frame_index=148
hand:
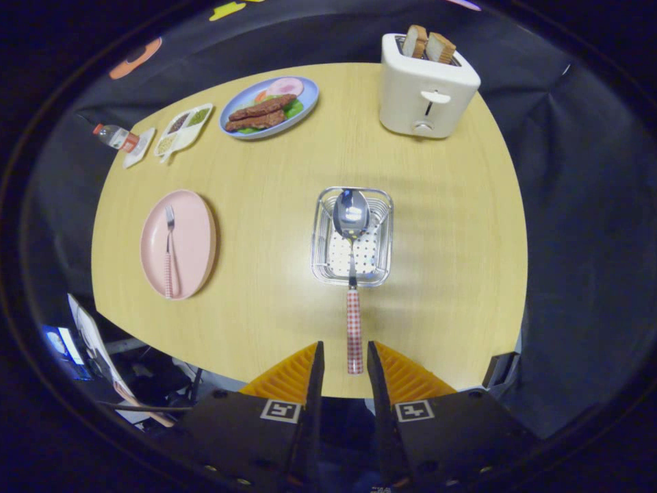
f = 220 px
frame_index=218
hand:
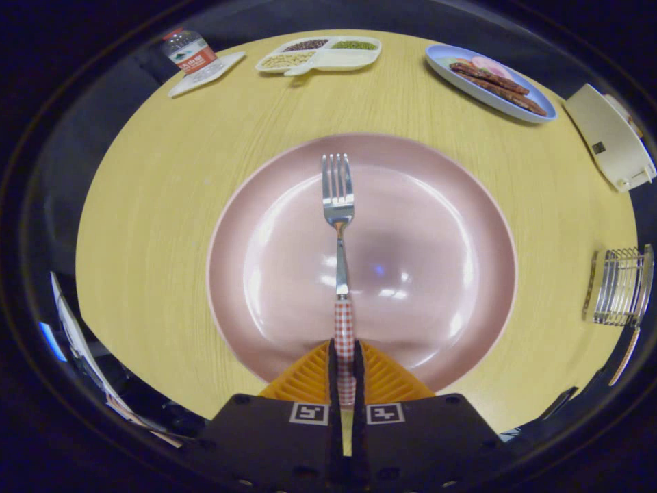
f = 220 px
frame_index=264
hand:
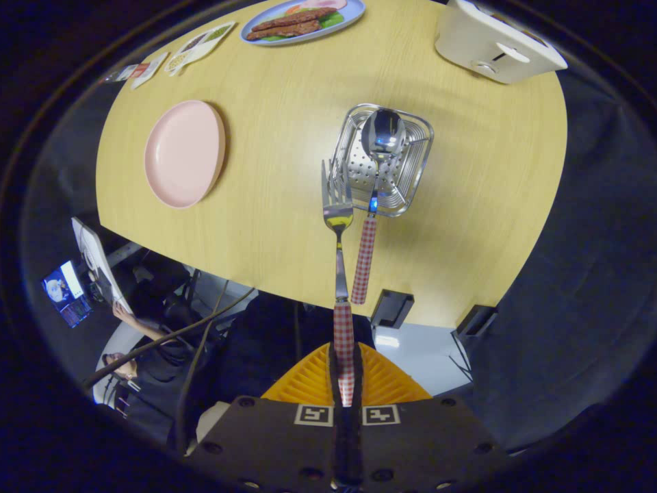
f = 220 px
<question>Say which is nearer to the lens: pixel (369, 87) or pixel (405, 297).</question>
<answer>pixel (369, 87)</answer>
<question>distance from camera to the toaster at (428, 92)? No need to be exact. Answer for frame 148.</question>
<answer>184 millimetres</answer>
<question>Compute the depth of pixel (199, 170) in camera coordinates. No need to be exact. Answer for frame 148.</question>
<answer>363 millimetres</answer>
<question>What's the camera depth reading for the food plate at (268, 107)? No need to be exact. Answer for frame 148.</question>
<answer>313 millimetres</answer>
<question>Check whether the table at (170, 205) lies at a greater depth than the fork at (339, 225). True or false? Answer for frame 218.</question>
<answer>true</answer>
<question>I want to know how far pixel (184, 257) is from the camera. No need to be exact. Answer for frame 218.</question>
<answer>163 millimetres</answer>
